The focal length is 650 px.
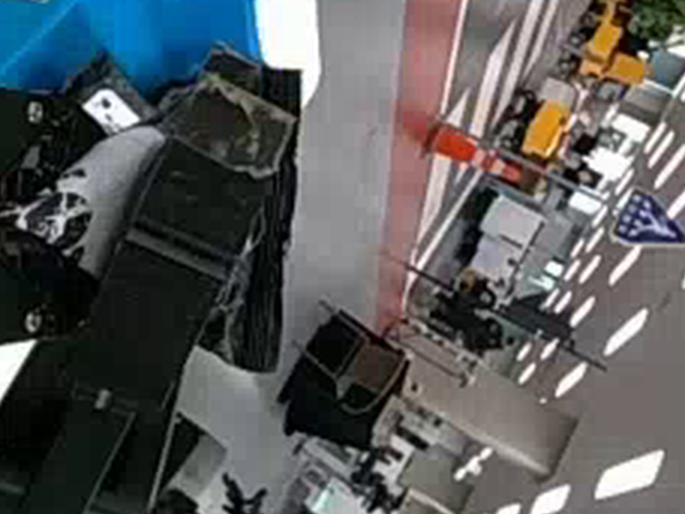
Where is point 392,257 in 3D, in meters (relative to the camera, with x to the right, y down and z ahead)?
(0.428, -0.007, 5.785)

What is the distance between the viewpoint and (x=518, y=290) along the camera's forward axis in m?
8.673

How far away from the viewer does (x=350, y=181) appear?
3844mm

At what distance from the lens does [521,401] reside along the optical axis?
6878 millimetres

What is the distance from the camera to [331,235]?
403.4 centimetres

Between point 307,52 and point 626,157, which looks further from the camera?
point 626,157

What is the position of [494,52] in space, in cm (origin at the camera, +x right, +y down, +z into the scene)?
(129.5, -176.0, 552.5)

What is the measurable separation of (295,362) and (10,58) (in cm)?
442.2

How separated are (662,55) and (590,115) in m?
1.507

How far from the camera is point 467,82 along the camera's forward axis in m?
5.217

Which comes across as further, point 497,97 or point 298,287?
point 497,97

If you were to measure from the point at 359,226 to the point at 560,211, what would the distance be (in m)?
4.790

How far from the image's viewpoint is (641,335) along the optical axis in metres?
5.972

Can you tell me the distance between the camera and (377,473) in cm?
638.0

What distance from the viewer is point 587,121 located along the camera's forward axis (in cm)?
889.2

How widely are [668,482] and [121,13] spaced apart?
4657 mm

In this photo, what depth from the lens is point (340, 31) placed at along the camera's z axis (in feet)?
9.090

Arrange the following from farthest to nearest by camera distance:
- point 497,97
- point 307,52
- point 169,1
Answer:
point 497,97
point 307,52
point 169,1

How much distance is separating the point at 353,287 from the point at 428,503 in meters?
3.946

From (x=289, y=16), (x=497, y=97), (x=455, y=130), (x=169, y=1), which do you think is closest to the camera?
(x=169, y=1)

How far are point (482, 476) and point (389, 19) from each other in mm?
6111

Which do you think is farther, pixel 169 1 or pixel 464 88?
pixel 464 88

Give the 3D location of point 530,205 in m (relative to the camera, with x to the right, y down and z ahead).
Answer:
(2.336, -0.649, 8.200)
